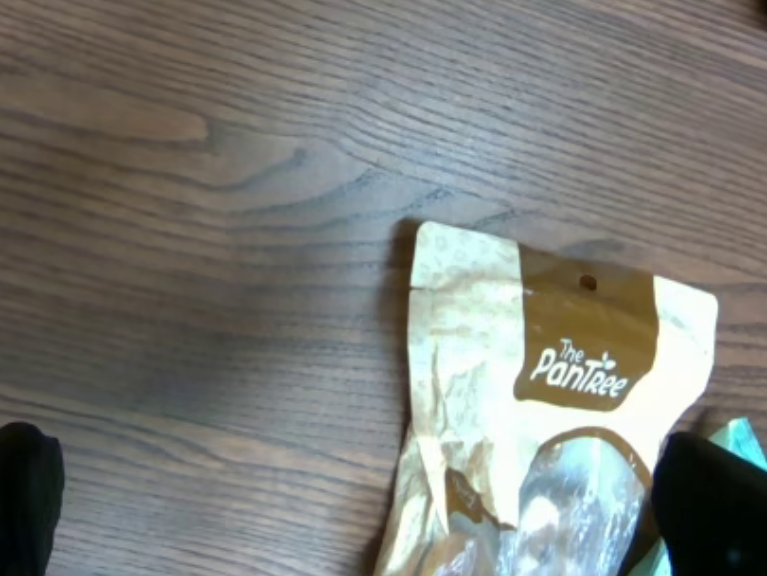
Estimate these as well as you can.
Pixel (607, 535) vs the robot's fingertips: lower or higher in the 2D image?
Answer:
Lower.
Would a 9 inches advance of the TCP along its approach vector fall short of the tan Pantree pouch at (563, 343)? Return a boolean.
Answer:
False
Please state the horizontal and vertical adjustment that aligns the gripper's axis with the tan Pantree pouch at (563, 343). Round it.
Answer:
Right: 8 centimeters, then down: 7 centimeters.
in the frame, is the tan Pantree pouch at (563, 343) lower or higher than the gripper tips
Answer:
Higher.
